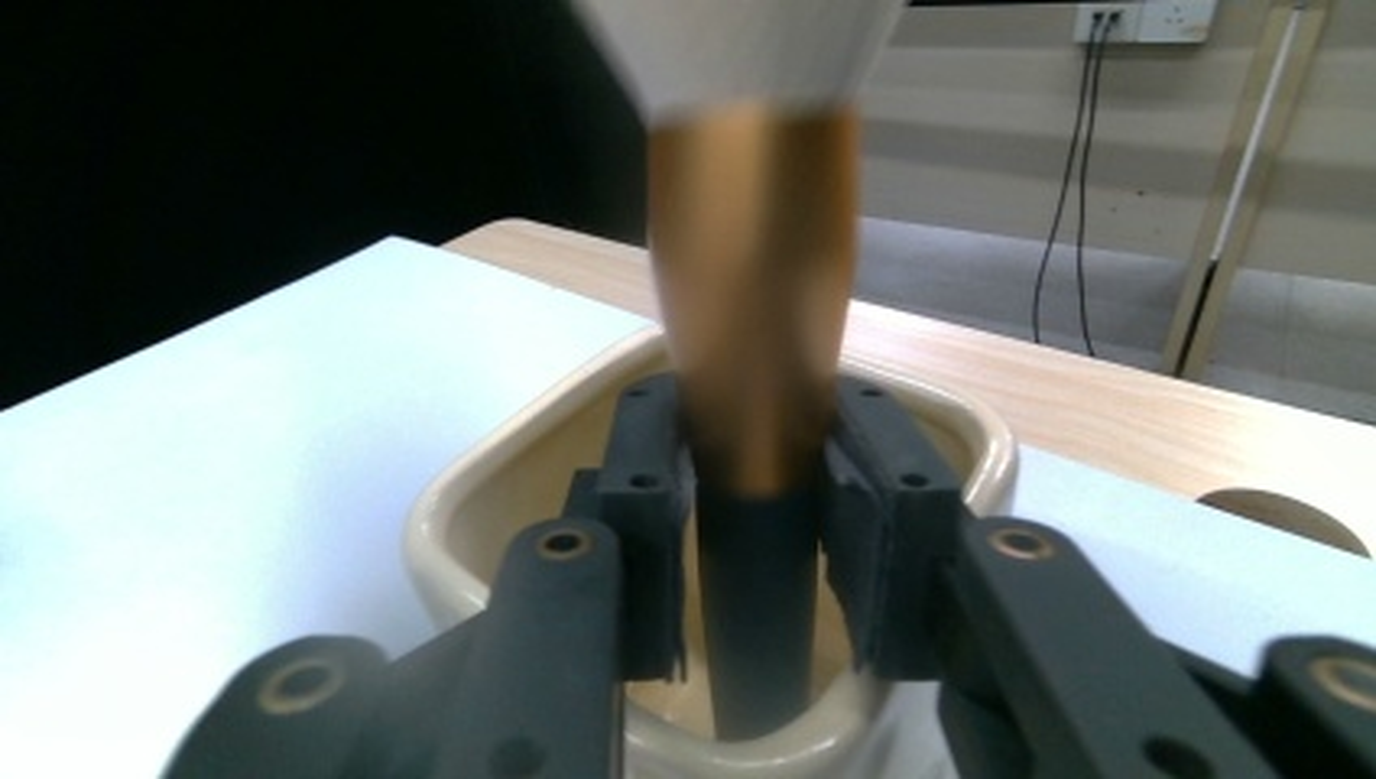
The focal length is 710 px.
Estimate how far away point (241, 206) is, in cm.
104.1
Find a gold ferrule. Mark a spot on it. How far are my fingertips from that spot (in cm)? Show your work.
Where the fingertips would meet: pixel (742, 428), depth ≈ 11.2 cm
Gold ferrule: pixel (751, 167), depth ≈ 7.2 cm
Forward = object depth − fingertip depth = 7.2 − 11.2 = -4.0 cm
Right of the fingertips ≈ -0.2 cm
Down from the fingertips ≈ -2.9 cm
Straight-line distance = √(forward² + right² + down²) = √((-4.0)² + (-0.2)² + (-2.9)²) = 4.9 cm
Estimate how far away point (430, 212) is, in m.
1.28
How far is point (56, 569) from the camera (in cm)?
27.6
